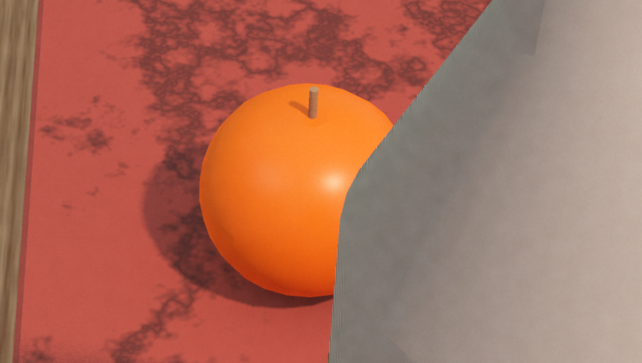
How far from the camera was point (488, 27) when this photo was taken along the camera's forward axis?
0.299 m

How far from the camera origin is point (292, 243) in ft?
1.761

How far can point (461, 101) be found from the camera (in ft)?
0.991

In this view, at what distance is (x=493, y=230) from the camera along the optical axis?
29.9 centimetres

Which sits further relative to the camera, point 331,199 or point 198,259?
point 198,259

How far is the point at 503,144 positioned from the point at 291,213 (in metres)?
0.241

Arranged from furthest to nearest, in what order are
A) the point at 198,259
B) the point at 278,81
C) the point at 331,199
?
the point at 278,81
the point at 198,259
the point at 331,199

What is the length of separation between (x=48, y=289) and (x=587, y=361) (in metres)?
0.294

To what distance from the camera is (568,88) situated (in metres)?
0.288

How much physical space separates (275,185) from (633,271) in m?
0.244

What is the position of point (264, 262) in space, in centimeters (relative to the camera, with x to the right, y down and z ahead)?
(-1.6, 2.3, 54.3)

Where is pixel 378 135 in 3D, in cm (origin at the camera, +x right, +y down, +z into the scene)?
(1.6, -1.3, 54.7)

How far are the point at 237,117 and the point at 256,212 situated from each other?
32 millimetres

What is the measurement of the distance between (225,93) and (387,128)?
9.9cm

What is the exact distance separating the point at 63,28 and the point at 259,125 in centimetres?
13.8

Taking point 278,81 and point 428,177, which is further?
point 278,81

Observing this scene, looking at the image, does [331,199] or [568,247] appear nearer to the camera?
[568,247]

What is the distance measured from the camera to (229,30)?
0.660 meters

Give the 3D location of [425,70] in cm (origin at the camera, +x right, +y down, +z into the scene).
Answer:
(3.5, -3.7, 65.0)

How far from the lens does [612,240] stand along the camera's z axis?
0.296m

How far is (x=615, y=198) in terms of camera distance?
293mm

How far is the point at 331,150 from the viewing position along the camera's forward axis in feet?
1.761

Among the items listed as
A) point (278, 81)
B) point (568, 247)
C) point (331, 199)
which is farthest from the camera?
point (278, 81)
